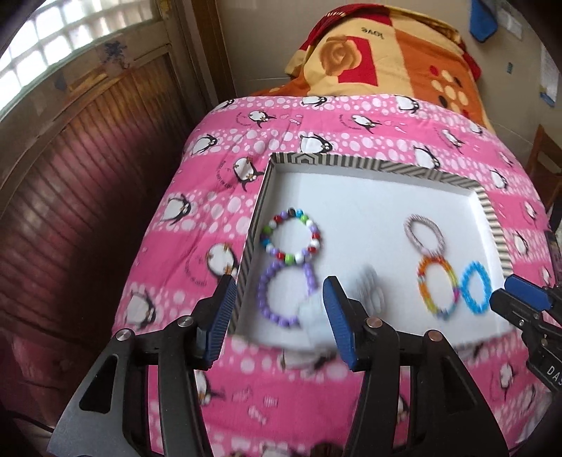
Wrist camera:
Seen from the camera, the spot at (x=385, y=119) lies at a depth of 12.8 inches.
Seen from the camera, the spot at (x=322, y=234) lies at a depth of 9.4 inches.
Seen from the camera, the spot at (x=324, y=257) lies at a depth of 8.8 inches.
